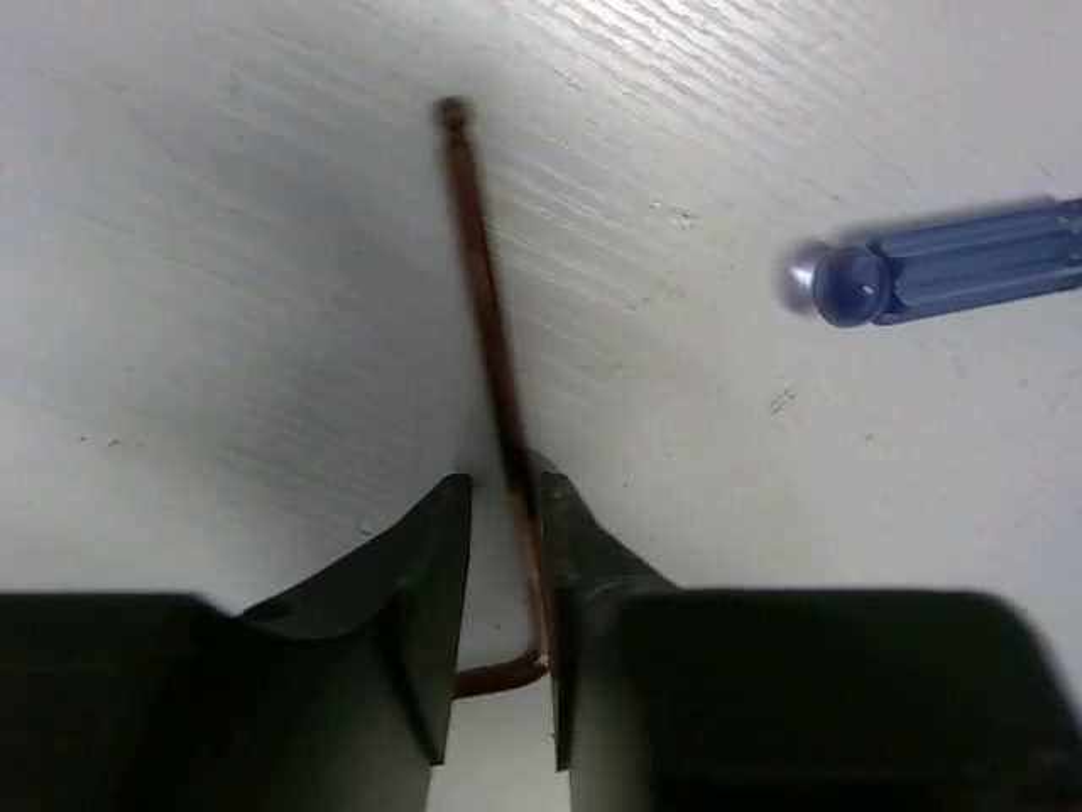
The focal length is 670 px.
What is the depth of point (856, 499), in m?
0.160
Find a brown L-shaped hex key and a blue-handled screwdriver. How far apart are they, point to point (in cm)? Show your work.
Brown L-shaped hex key: pixel (491, 322), depth ≈ 13.0 cm
Blue-handled screwdriver: pixel (956, 263), depth ≈ 12.3 cm
Gap across the image ≈ 8.8 cm
Depth gap = 13.0 − 12.3 = 0.7 cm
Straight-line distance = √(gap across the image² + depth gap²) = √(8.8² + 0.7²) = 8.8 cm
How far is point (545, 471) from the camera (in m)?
0.148
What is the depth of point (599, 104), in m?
0.113
